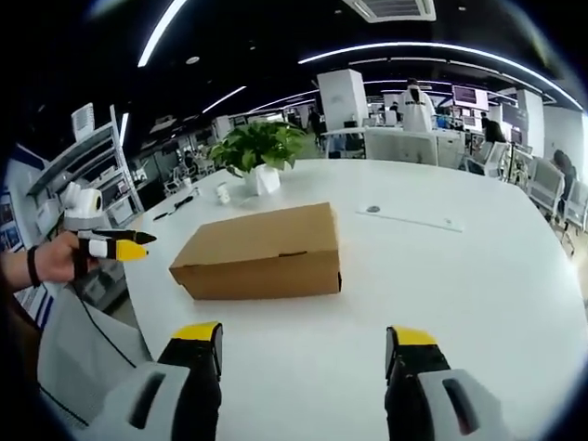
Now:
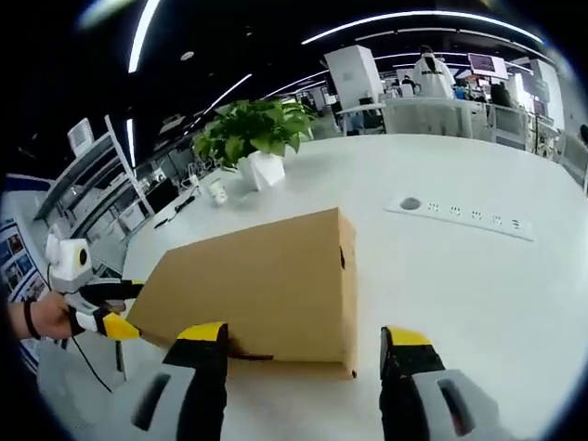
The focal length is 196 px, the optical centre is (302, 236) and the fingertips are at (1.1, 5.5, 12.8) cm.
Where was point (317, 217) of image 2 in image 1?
[313, 207]
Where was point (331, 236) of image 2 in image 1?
[326, 220]
